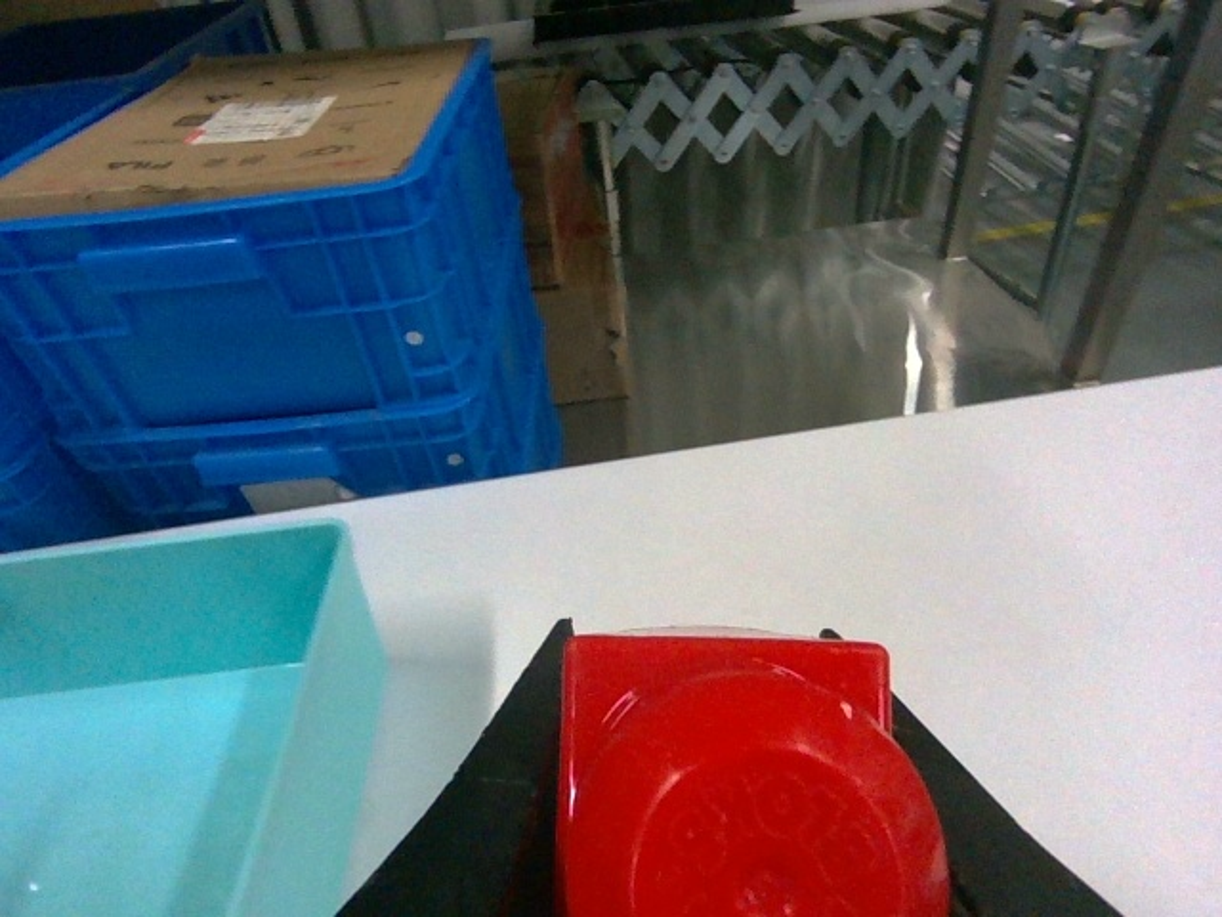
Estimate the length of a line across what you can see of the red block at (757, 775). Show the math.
True span: about 3.2 cm
Endpoints: (560, 775), (921, 775)
Span in pixels = 921 - 560 = 361 px
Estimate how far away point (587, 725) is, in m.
0.072
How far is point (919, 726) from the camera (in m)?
0.075
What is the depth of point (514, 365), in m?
0.710
